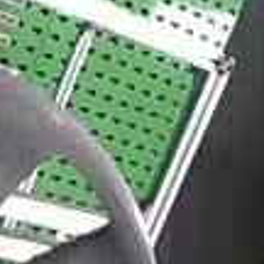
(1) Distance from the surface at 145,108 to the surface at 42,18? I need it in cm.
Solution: 38.8
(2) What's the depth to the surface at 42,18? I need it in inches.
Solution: 49.9
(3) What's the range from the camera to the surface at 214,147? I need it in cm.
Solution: 168.7
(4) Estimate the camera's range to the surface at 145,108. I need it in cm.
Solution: 146.7
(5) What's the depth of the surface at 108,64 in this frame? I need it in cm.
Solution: 138.2
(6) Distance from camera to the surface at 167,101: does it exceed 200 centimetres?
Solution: Nope
